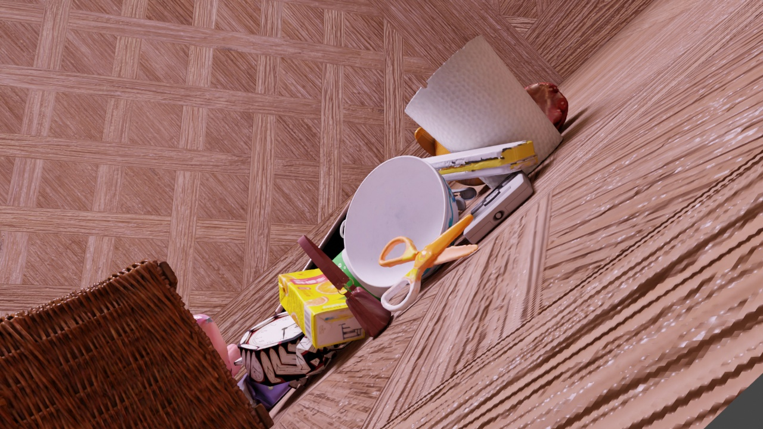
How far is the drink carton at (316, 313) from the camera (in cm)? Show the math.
Edge pixels: (300, 271), (335, 344)
True size ~ 9.2 cm
Size in the image = sqrt((335 - 300)**2 + (344 - 271)**2) = 81 px
Focal length ~ 550 px
Depth = focal length * true size / size in the image = 550 * 9.2 / 81 = 62.5 cm
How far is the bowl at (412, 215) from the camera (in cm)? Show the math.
Edge pixels: (441, 175), (348, 269)
True size ~ 14.6 cm
Size in the image = sqrt((441 - 348)**2 + (269 - 175)**2) = 132 px
Depth = focal length * true size / size in the image = 550 * 14.6 / 132 = 60.8 cm
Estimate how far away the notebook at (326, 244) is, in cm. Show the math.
Edge pixels: (349, 199), (284, 311)
True size ~ 20.4 cm
Size in the image = sqrt((349 - 284)**2 + (311 - 199)**2) = 129 px
Depth = focal length * true size / size in the image = 550 * 20.4 / 129 = 87.0 cm
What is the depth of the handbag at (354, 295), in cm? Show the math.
Edge pixels: (298, 240), (386, 328)
True size ~ 12.3 cm
Size in the image = sqrt((386 - 298)**2 + (328 - 240)**2) = 124 px
Depth = focal length * true size / size in the image = 550 * 12.3 / 124 = 54.6 cm
